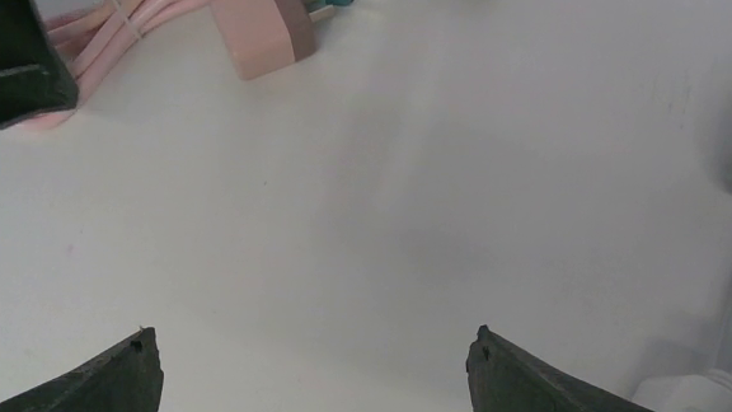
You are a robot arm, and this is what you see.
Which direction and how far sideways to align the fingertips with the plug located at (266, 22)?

26 millimetres left

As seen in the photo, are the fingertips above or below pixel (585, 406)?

above

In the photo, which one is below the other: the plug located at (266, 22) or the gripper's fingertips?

the gripper's fingertips

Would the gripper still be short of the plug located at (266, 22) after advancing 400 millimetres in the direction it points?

no

